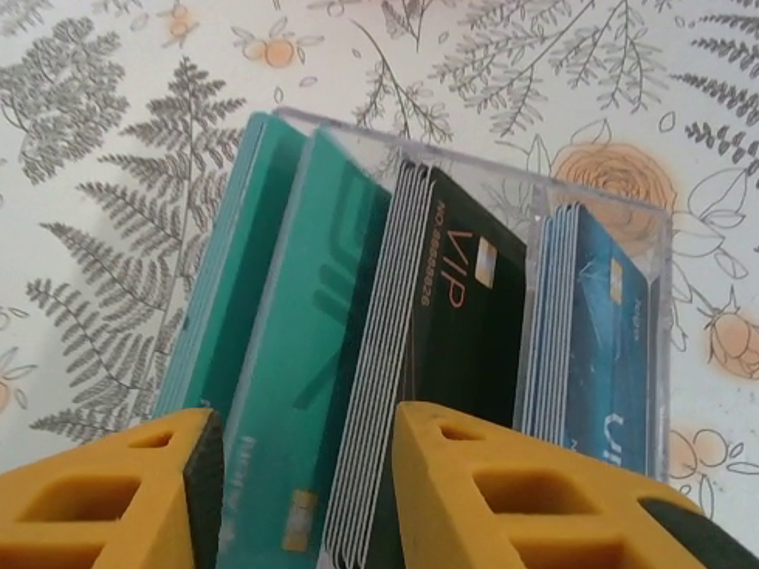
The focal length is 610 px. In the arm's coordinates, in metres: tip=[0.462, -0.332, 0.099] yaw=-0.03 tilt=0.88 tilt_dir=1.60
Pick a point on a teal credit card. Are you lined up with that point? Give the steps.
Teal credit card: at (212, 341)
Going straight down, the gripper lands at: (319, 449)
Gap right in the picture ≈ -0.019 m
Gap up in the picture ≈ 0.018 m
Picture right, in the arm's axes = (cos(yaw), sin(yaw)) = (cos(-0.03), sin(-0.03)) = (1.000, -0.030)
Picture up, in the arm's axes = (-sin(yaw), cos(yaw)) = (0.030, 1.000)
Move = gap right × picture right + gap up × picture up = -0.019 × (1.000, -0.030) + 0.018 × (0.030, 1.000) = (-0.018, 0.019) m
Goal = tip + move = (0.462, -0.332) + (-0.018, 0.019) = (0.444, -0.313) m
Distance to move = √((-0.018)² + 0.019²) = 0.026 m
Lined up (within 0.02 m)? 0.026 ≥ 0.02, so no
